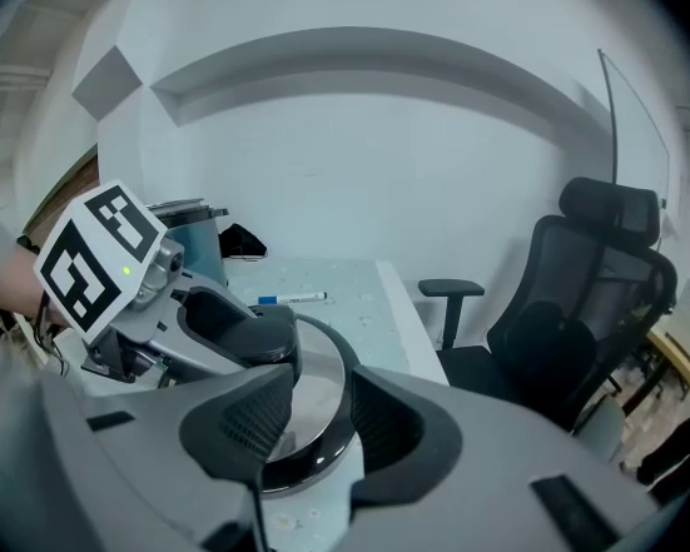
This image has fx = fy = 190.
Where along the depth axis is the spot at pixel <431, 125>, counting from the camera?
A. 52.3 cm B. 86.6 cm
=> A.
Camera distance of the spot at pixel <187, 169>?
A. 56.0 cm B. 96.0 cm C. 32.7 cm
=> A.
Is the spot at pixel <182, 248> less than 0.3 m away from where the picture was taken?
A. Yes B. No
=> A.
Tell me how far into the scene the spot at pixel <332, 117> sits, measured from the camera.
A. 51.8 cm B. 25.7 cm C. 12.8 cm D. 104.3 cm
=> A.
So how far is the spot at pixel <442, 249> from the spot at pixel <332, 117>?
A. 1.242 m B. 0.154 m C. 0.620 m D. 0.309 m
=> C.
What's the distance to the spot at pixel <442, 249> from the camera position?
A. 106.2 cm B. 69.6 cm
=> B.
